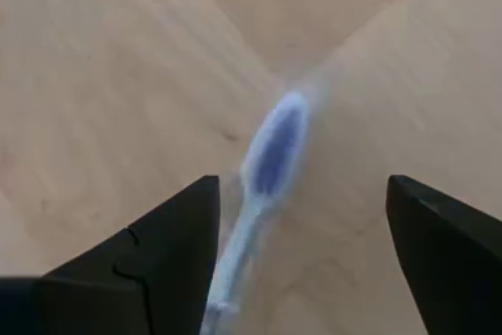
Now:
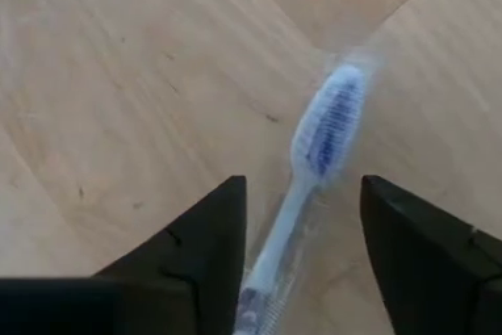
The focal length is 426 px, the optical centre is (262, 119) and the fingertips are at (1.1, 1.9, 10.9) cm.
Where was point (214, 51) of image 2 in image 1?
[176, 71]
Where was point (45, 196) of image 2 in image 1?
[8, 206]
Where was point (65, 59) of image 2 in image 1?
[31, 74]
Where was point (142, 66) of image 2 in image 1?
[106, 82]
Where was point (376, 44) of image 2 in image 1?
[327, 70]
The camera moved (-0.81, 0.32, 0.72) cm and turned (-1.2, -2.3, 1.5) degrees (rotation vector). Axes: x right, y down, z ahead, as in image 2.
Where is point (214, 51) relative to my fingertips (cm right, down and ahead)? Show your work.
Same point in image 1: (176, 71)
Lens distortion: small
With the camera's turn undone = (176, 71) rotated by (1.2, 2.3, -1.5) degrees = (192, 64)
Shift in x = 192 - 214 = -22 px
Pixels from centre = 192 - 262 = -70 px
Depth = (focal length · move right - pixels from centre · move ahead) / shift = (426 · (-0.81) - (-70) · 0.72) / (-22) = (-345.06 - (-50.4)) / (-22) = -294.66 / (-22) = 13.4 cm
Right of the camera = (x - centre x) · depth / focal length = (214 - 262) · 13.4 / 426 = -1.5 cm
Down from the camera = (y - centre y) · depth / focal length = (51 - 119) · 13.4 / 426 = -2.1 cm
Offset = (right, down, depth) - fingertips = (-1.5, -2.1, 13.4) - (1.1, 1.9, 10.9) = (-2.6, -4.0, 2.5) cm
Between the fingers? no
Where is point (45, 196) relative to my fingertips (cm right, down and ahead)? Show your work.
Same point in image 1: (8, 206)
Lens distortion: small, but the point shifts too little to triangulate reliably
Depth by eye ≈ 13.5 cm
Right of the camera = (x - centre x) · depth / focal length = (45 - 262) · 13.5 / 426 = -6.9 cm
Down from the camera = (y - centre y) · depth / focal length = (196 - 119) · 13.5 / 426 = 2.4 cm
Offset = (right, down, depth) - fingertips = (-6.9, 2.4, 13.5) - (1.1, 1.9, 10.9) = (-8.0, 0.5, 2.6) cm
Between the fingers? no
